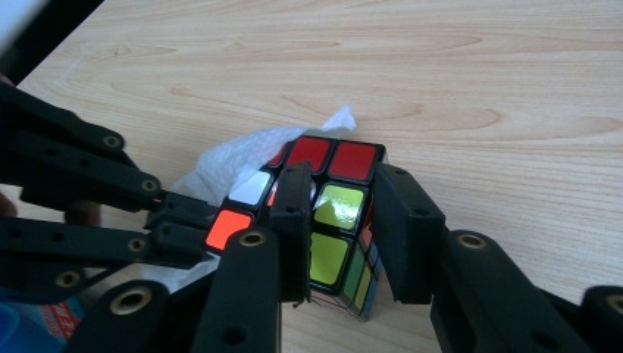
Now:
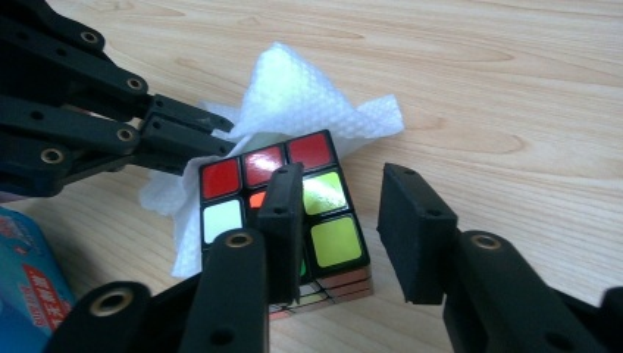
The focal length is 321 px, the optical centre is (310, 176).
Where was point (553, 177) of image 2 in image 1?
[531, 141]
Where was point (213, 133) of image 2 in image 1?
moved
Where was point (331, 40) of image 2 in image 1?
[309, 51]
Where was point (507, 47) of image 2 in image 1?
[474, 31]
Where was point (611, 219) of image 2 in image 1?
[594, 173]
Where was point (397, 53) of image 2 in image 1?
[371, 53]
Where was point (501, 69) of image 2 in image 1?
[471, 52]
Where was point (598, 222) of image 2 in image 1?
[581, 178]
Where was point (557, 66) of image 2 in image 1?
[524, 41]
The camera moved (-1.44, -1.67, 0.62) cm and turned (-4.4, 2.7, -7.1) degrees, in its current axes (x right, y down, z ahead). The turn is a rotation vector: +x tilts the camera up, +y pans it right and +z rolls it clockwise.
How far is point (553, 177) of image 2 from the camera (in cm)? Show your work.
Same point in image 1: (531, 141)
Lens distortion: small
Without the rotation = (531, 141) rotated by (4.4, -2.7, 7.1) degrees = (515, 144)
Parallax in x = 515 - 553 = -38 px
Pixels from centre = 515 - 310 = 205 px
Depth = (focal length * move right - pixels from centre * move ahead) / parallax = (321 * (-1.44) - 205 * 0.62) / (-38) = (-462.24 - 127.1) / (-38) = -589.34 / (-38) = 15.5 cm
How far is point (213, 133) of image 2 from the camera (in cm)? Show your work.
Same point in image 1: it moved, so can't triangulate
Depth ~ 13.3 cm
